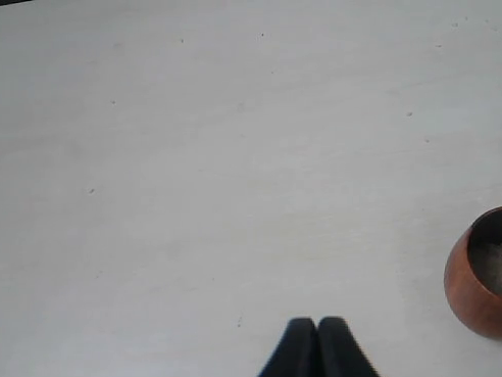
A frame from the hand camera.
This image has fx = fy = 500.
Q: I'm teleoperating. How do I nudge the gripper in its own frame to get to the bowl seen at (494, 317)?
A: 4.3 in to the right, 3.5 in down, 6.4 in forward
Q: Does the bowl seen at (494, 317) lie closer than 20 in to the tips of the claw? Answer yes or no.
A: yes
